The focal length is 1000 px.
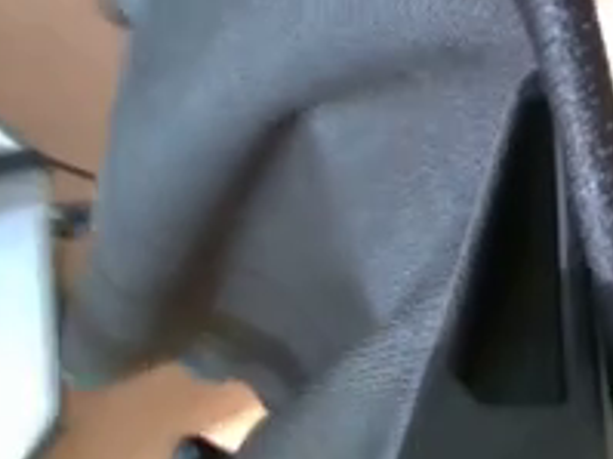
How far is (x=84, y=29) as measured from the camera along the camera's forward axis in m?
1.280

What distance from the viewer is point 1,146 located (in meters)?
0.972

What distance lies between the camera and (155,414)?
1198 millimetres

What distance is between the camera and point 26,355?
97.6 cm

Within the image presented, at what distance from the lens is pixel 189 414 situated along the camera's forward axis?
1.194 m

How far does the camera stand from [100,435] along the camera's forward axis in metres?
1.185

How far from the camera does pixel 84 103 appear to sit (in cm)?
126.3

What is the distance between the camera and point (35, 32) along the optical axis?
127.4 cm
